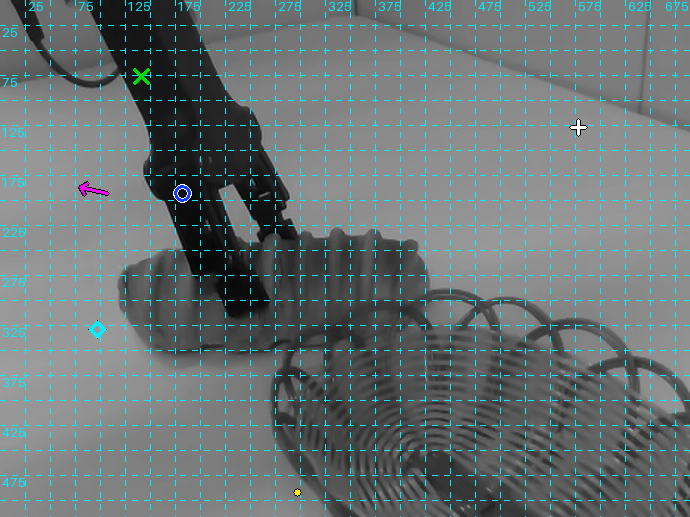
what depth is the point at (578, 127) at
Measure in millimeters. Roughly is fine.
636 millimeters
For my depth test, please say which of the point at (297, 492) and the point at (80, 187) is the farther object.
The point at (80, 187)
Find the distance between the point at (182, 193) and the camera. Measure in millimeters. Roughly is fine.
353 millimeters
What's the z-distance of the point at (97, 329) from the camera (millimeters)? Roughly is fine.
445 millimeters
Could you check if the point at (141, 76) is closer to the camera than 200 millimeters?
No
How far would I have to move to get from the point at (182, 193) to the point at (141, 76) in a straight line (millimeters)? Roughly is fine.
48 millimeters
